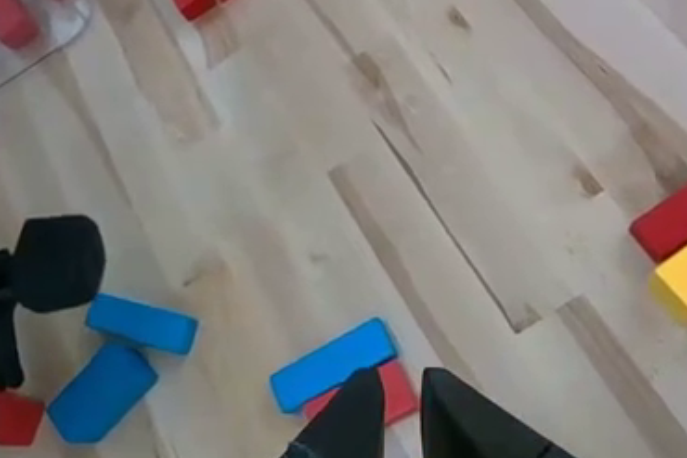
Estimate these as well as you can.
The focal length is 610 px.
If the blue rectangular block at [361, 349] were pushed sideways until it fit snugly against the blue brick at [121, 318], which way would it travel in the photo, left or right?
left
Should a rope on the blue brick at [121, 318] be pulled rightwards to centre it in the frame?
yes
